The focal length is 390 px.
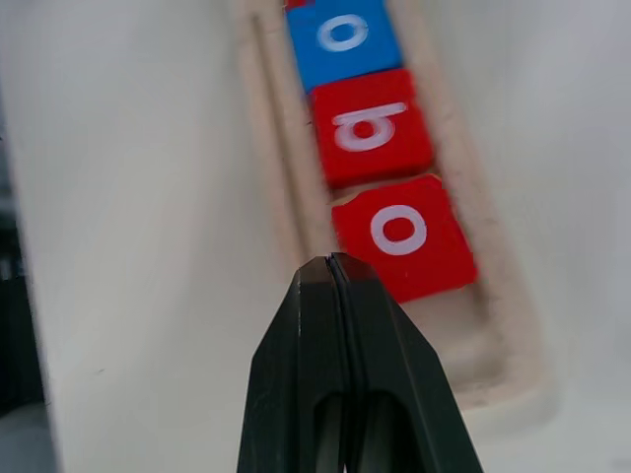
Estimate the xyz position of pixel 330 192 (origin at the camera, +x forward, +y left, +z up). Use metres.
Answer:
(0.116, -0.006, 0.013)

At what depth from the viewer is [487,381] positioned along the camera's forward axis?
10.6 cm

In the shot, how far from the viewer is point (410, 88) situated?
0.375 feet

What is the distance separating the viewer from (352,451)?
0.202 ft

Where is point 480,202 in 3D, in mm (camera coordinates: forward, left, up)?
(116, -51, 10)

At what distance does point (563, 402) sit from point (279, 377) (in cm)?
9.2

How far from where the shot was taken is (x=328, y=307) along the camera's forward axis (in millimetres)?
69

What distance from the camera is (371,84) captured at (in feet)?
0.380

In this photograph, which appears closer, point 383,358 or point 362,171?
point 383,358

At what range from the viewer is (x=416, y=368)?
0.062m

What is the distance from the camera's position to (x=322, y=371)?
0.059 meters

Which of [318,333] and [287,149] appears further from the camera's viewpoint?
[287,149]

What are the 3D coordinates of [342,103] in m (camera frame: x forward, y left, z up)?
(0.116, -0.010, 0.039)

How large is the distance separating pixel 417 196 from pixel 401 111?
26 millimetres

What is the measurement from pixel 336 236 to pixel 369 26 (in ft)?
0.223

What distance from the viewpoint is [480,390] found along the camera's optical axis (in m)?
0.105

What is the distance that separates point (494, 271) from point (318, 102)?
0.071 m

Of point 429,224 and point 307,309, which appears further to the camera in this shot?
point 429,224

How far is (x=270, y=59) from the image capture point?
0.428ft

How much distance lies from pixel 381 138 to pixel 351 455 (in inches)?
3.21

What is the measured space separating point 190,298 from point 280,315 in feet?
0.225
